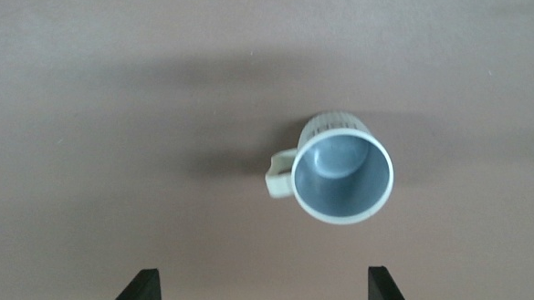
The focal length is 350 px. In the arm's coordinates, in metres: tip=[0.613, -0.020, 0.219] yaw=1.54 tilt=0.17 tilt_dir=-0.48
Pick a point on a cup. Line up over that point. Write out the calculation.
Cup: at (338, 172)
Spot straight below the gripper: (292, 144)
Offset right in the picture ≈ 0.050 m
Offset up in the picture ≈ -0.031 m
Picture right, in the arm's axes = (cos(yaw), sin(yaw)) = (cos(1.54), sin(1.54)) = (0.031, 1.000)
Picture up, in the arm's axes = (-sin(yaw), cos(yaw)) = (-1.000, 0.031)
Move = offset right × picture right + offset up × picture up = 0.050 × (0.031, 1.000) + (-0.031) × (-1.000, 0.031) = (0.033, 0.049) m
Goal = tip + move = (0.613, -0.020) + (0.033, 0.049) = (0.646, 0.029) m
Distance to move = √(0.033² + 0.049²) = 0.059 m
Lined up before the move (within 0.02 m)? 0.059 ≥ 0.02, so no
